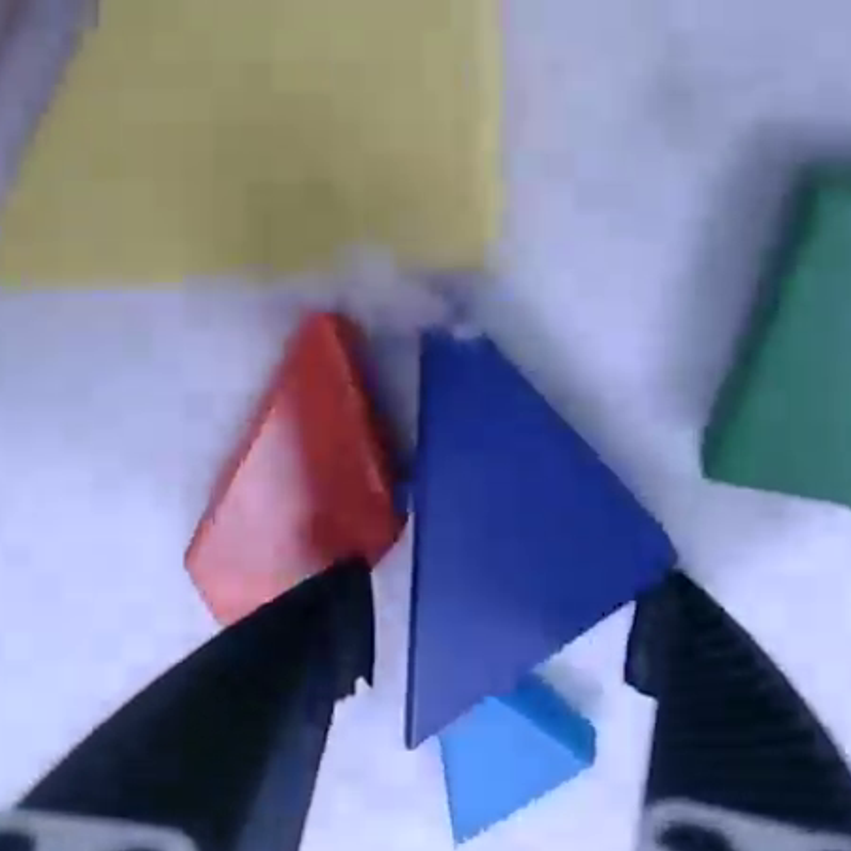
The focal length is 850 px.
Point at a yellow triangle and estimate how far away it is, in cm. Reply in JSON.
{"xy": [219, 136], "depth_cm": 9.6}
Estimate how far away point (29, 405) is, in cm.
12.5
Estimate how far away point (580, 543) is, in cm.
10.9
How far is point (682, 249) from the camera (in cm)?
9.4
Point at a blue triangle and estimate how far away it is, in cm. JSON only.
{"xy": [533, 541], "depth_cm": 10.9}
